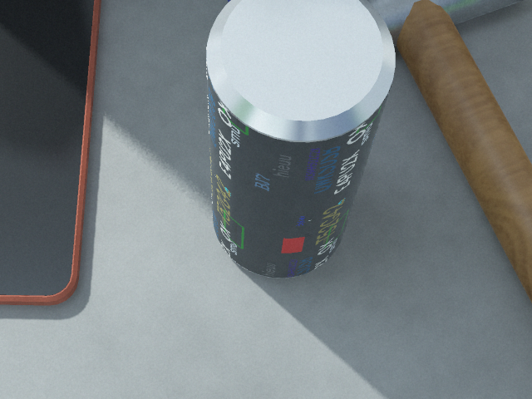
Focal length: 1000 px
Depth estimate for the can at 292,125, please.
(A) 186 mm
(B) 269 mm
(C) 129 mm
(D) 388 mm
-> B
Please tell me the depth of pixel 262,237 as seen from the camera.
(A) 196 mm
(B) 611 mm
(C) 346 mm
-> C
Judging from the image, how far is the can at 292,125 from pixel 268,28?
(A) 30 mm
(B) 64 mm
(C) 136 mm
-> A
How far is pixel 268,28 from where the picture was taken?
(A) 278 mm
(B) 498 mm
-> A
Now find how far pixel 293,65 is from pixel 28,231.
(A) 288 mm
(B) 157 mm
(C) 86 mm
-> B
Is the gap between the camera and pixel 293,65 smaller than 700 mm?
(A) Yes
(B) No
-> A
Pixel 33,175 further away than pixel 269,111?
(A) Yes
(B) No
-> A
